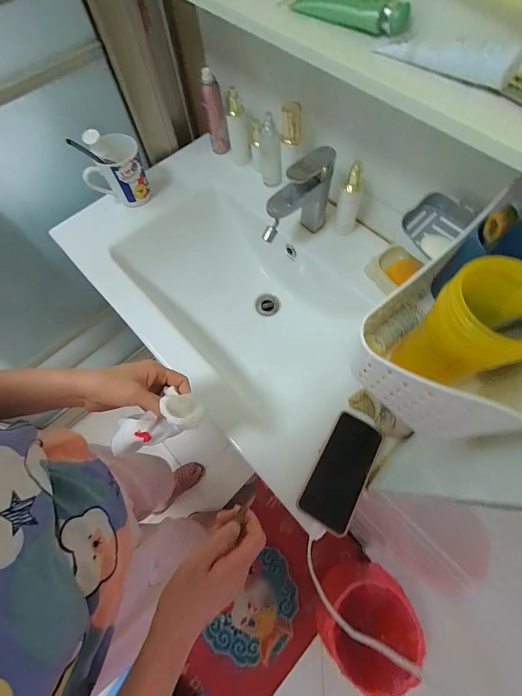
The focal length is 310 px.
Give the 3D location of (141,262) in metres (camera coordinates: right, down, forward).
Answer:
(-0.276, -0.199, 0.708)

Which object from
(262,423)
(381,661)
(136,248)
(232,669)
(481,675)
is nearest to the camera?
(262,423)

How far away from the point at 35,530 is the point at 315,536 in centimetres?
34.0

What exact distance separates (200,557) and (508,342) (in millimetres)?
311

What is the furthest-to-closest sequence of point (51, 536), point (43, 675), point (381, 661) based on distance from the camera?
point (381, 661), point (51, 536), point (43, 675)

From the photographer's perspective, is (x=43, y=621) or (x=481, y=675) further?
(x=481, y=675)

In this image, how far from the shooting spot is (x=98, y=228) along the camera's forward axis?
0.671 meters

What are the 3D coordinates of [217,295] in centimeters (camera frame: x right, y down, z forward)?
(-11.0, -13.6, 77.7)

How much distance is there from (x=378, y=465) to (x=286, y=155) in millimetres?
600

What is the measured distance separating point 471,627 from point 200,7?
201.9 cm

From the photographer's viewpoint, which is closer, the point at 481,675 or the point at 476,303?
the point at 476,303

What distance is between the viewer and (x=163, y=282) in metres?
0.737

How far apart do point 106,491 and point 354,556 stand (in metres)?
1.032

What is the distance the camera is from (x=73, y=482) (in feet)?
1.182

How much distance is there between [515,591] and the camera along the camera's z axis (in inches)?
48.48

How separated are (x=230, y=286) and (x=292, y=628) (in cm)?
106.3

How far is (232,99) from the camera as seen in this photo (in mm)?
615

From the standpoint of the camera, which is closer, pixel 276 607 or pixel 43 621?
pixel 43 621

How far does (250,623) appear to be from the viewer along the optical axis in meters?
1.008

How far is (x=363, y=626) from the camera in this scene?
34.59 inches

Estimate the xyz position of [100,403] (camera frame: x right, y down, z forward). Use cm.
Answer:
(-17.5, 5.9, 34.0)

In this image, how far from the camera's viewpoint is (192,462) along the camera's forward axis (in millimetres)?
1206

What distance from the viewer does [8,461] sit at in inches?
16.68
